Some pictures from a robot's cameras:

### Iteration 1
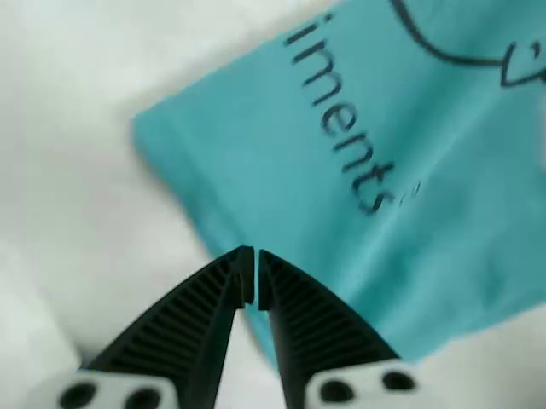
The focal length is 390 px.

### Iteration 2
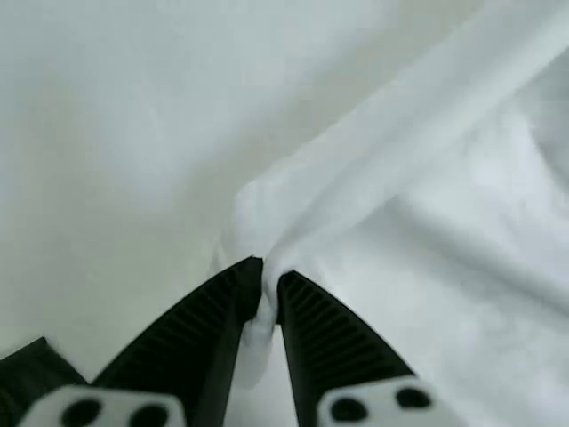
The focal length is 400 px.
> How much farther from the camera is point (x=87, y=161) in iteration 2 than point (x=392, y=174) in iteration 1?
3.4 cm

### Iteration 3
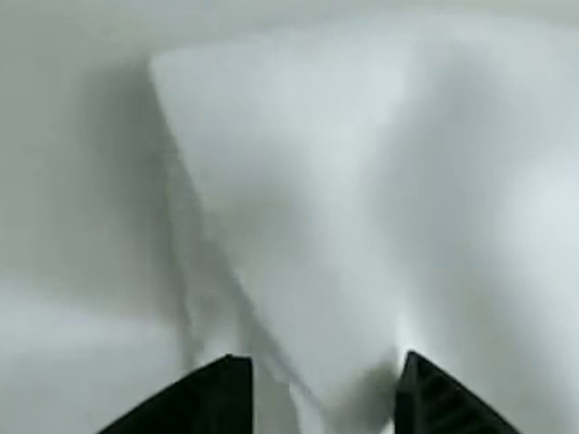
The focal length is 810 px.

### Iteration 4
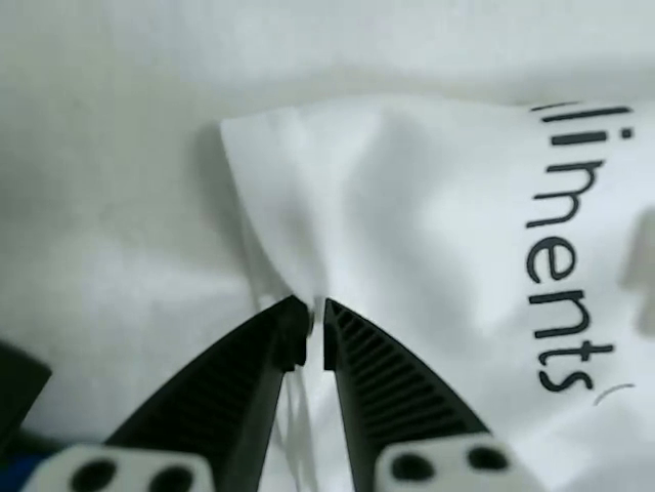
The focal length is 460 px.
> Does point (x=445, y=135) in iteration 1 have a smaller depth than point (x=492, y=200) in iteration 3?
No
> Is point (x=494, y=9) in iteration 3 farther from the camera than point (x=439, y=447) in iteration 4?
Yes

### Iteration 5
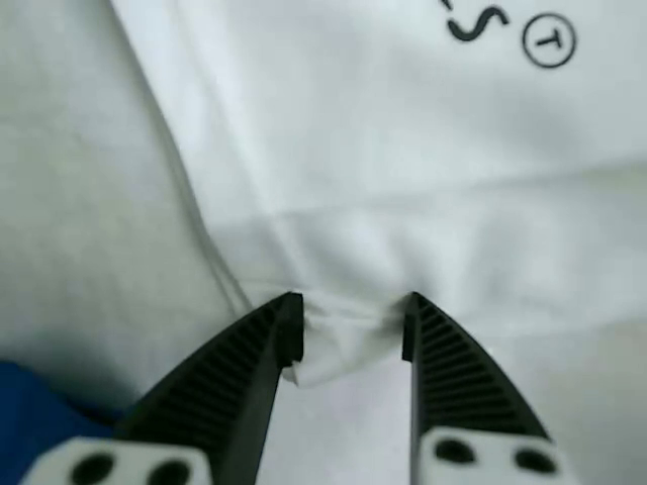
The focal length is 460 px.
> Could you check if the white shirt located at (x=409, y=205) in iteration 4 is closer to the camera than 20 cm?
Yes
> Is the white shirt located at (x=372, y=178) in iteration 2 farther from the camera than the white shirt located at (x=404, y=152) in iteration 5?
Yes
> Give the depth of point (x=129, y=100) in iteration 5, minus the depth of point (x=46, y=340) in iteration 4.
-2.7 cm
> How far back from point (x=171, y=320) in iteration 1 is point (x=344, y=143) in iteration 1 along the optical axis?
6.4 cm
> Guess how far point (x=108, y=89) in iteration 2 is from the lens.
19.0 cm
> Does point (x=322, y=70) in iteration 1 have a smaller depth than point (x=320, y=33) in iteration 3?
No
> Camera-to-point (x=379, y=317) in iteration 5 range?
13.9 cm
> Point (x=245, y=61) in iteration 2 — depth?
17.9 cm
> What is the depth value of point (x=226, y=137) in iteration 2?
18.4 cm
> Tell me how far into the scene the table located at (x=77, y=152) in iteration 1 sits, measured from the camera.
14.3 cm
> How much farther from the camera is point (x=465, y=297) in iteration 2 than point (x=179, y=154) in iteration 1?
3.0 cm
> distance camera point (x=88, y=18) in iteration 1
12.9 cm
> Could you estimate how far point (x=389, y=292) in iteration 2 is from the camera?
18.1 cm
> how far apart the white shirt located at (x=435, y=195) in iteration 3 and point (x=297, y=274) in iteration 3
2.6 cm
